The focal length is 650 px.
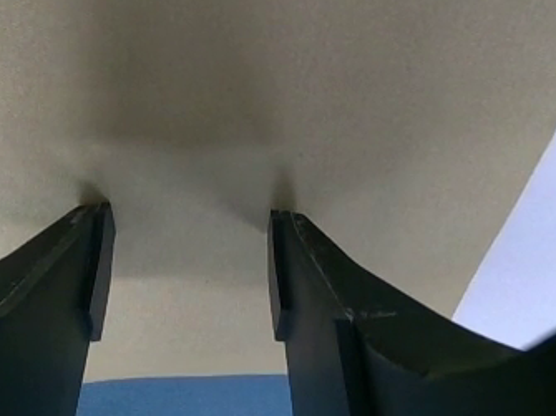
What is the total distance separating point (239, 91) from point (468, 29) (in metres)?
0.04

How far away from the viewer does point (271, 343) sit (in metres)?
0.19

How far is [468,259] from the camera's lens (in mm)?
172

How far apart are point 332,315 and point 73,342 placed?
60 mm

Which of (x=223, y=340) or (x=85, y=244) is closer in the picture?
(x=85, y=244)

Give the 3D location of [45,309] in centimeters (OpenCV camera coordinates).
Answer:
(-3.7, 1.6, 10.3)

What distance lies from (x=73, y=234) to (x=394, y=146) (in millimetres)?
69

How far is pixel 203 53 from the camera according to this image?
12.0 cm

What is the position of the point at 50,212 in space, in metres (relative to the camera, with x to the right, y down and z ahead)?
(-0.051, 0.001, 0.142)

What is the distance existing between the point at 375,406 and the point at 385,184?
90 millimetres

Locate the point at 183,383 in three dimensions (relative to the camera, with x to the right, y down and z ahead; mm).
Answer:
(-29, 52, 198)

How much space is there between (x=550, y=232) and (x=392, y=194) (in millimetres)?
43

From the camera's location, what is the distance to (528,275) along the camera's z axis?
0.18 metres

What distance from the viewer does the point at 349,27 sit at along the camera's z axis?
12.0 centimetres

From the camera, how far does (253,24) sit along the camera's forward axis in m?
0.12

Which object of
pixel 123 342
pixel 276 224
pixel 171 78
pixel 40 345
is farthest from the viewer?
pixel 123 342

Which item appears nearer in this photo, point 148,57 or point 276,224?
point 148,57

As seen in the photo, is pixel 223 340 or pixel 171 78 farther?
pixel 223 340

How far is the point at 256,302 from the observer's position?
17.5cm

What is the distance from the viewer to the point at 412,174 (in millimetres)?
148

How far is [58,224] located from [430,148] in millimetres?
79

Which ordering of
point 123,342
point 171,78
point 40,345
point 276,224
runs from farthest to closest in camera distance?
point 123,342 → point 276,224 → point 171,78 → point 40,345

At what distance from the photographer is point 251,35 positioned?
4.66 inches
